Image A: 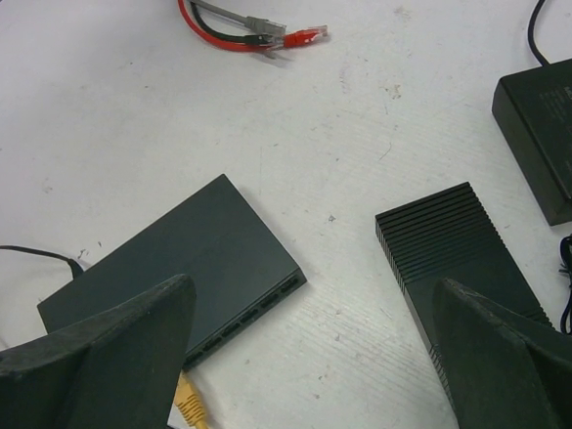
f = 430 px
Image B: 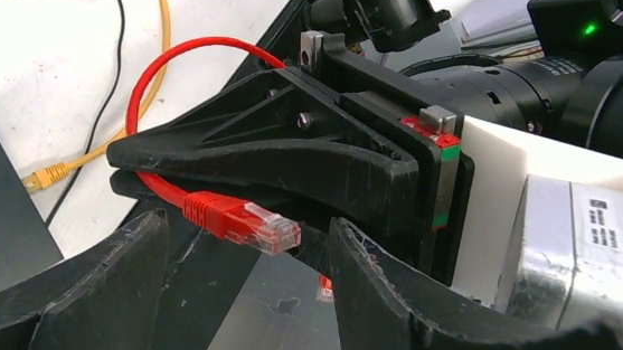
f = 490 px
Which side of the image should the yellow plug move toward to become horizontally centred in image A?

Right

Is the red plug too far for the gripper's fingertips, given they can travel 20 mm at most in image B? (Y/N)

N

